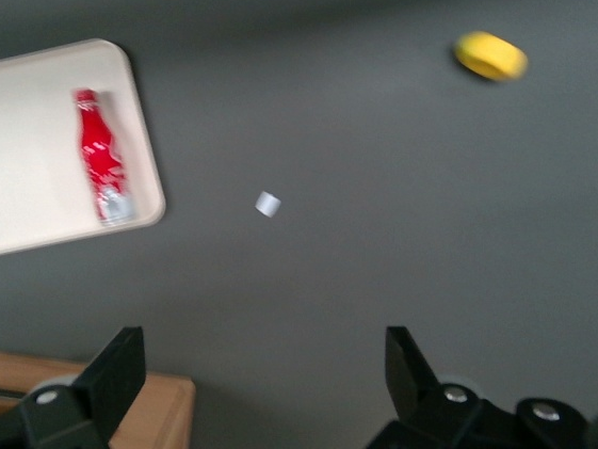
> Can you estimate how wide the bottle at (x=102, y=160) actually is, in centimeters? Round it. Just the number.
5
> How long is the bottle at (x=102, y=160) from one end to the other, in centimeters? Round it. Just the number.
20
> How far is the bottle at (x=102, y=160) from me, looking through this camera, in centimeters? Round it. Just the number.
57
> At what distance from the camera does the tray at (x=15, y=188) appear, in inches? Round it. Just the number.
24
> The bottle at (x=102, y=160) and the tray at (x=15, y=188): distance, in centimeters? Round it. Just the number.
16
